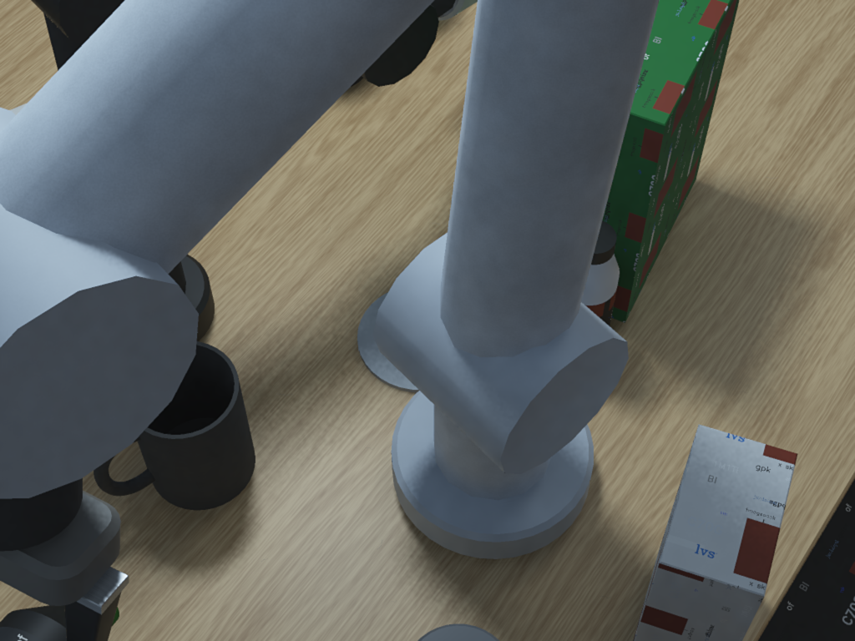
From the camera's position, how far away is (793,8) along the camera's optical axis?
126.0 cm

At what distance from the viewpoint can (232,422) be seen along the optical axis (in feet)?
2.989

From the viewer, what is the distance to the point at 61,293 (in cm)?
47.3

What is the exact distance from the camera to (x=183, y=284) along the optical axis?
1028mm

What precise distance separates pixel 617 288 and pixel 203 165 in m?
0.578

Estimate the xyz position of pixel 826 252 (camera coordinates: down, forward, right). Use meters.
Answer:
(-0.055, 1.100, 0.321)

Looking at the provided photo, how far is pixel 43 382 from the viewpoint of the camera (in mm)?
494

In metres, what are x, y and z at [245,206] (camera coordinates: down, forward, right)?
(-0.094, 1.130, -0.151)

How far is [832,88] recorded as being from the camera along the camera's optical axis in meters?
1.203

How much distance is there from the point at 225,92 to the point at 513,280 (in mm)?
285

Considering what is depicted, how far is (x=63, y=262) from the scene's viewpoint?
48.3cm

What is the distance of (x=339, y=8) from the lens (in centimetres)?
49.1

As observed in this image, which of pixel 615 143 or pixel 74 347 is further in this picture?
pixel 615 143

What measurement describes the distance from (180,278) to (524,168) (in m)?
0.415

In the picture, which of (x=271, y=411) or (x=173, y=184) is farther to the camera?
(x=271, y=411)

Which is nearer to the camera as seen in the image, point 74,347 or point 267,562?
point 74,347

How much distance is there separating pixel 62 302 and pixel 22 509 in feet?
0.469
